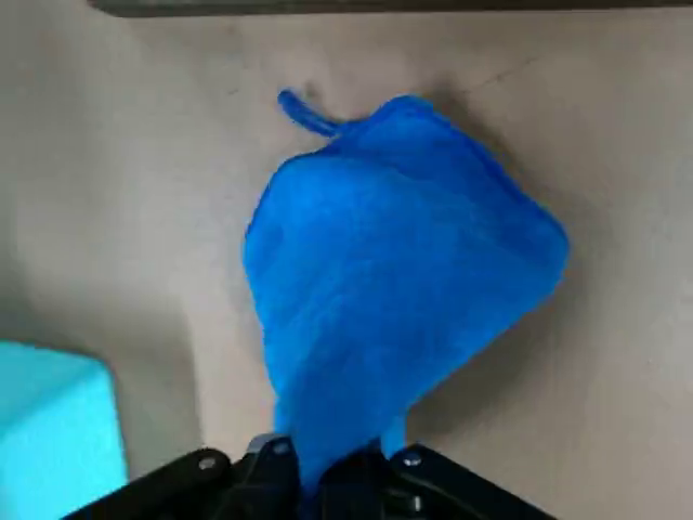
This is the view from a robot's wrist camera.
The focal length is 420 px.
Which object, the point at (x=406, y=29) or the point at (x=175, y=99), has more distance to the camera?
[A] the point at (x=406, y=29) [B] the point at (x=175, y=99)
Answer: [B] the point at (x=175, y=99)
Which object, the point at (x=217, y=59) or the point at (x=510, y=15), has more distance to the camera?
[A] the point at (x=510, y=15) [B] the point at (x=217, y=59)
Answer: [B] the point at (x=217, y=59)
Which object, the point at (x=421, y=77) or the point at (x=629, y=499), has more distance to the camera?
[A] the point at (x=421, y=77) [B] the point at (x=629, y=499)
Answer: [B] the point at (x=629, y=499)
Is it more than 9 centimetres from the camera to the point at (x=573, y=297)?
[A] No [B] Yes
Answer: [B] Yes
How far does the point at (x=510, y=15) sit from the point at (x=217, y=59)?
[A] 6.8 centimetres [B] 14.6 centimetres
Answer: [B] 14.6 centimetres
